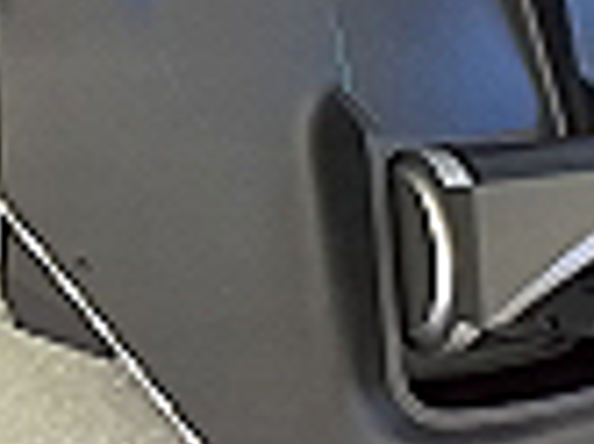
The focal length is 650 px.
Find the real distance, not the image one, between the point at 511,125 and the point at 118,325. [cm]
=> ~33.2cm.
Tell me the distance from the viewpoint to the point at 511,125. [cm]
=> ~51.0cm.
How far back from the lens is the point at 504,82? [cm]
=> ~51.5cm.
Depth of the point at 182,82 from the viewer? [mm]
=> ~412mm.
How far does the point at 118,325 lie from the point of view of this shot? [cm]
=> ~38.4cm.
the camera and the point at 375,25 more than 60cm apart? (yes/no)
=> No.
